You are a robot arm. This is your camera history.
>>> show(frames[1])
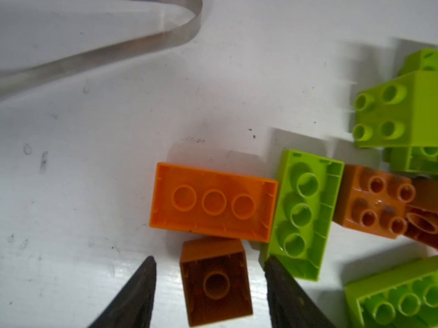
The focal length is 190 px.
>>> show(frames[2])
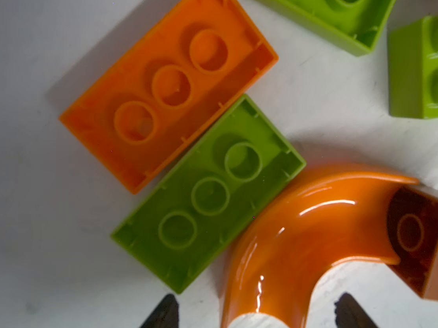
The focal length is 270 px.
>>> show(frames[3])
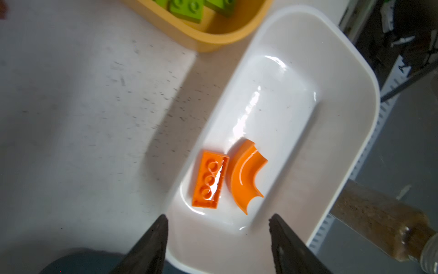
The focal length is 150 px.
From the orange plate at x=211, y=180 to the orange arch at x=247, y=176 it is 0.047 meters.
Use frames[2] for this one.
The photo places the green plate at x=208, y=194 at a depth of 0.095 meters.
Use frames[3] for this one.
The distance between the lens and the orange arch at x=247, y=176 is 0.197 meters.
